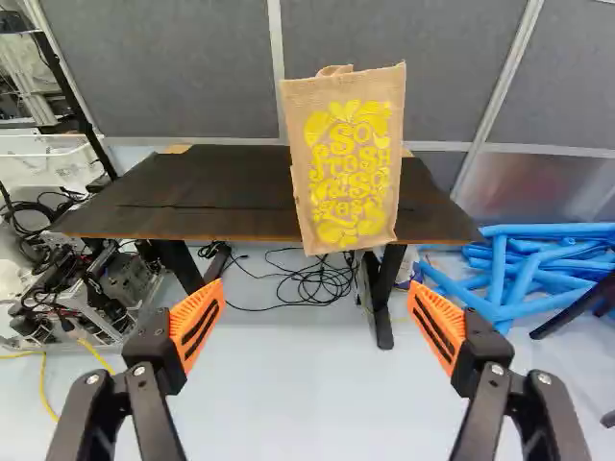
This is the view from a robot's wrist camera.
> How far apart are the point at (324, 21) and the dark table at (193, 197) in real space, point to point? Roughly is fine.
29 inches
> What's the range from the camera to the dark table at (193, 197)? Roughly is fine.
27 inches
> Distance from the point at (61, 248) to the point at (246, 163)? Roughly is fine.
28 inches
